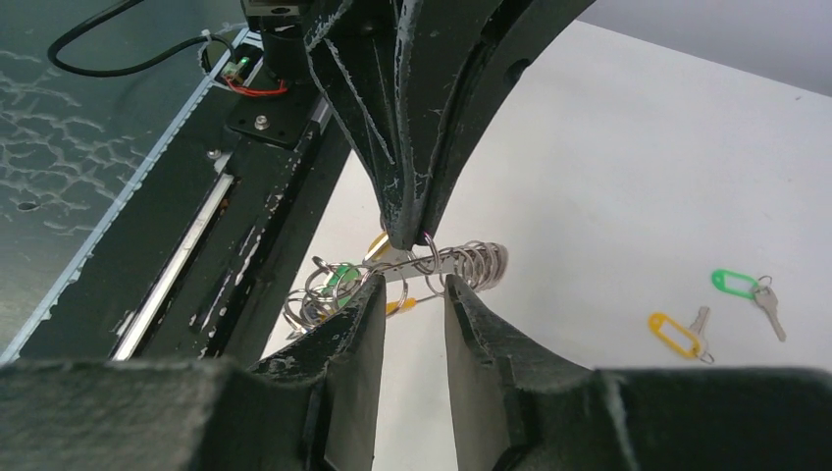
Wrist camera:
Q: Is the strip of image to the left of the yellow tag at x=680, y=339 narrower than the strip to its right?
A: No
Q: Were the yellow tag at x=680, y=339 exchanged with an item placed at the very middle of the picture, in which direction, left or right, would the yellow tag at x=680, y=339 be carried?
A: Left
